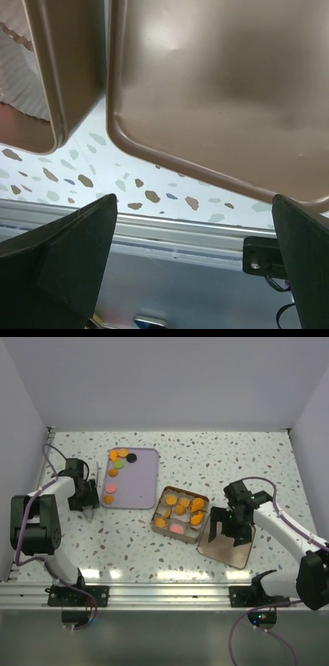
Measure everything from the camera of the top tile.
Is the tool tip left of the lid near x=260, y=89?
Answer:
yes
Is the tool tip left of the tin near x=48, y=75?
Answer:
no
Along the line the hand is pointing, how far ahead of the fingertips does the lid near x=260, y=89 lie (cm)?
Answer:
about 6.1 cm
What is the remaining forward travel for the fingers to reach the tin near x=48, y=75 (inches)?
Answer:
about 1.1 in
